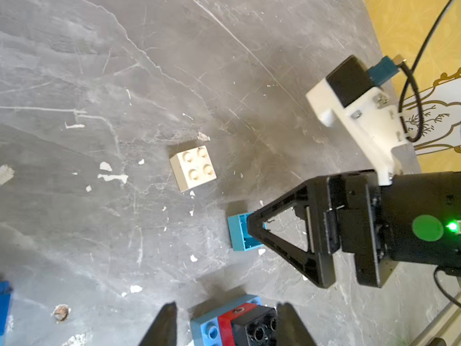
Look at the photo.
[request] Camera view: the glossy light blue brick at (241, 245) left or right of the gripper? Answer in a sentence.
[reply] To bring the tool in line with the glossy light blue brick at (241, 245), nudge it right.
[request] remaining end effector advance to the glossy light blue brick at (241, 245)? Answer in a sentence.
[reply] Counting only the direction the gripper points, the glossy light blue brick at (241, 245) is ahead of the jaw tips by 136 mm.
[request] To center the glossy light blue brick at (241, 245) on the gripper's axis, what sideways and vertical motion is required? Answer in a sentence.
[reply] To line the gripper up with the glossy light blue brick at (241, 245) in its own frame, it should move 17 mm to the right and 94 mm down.
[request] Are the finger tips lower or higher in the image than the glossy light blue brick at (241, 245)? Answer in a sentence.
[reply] In the image, the finger tips appear lower than the glossy light blue brick at (241, 245).
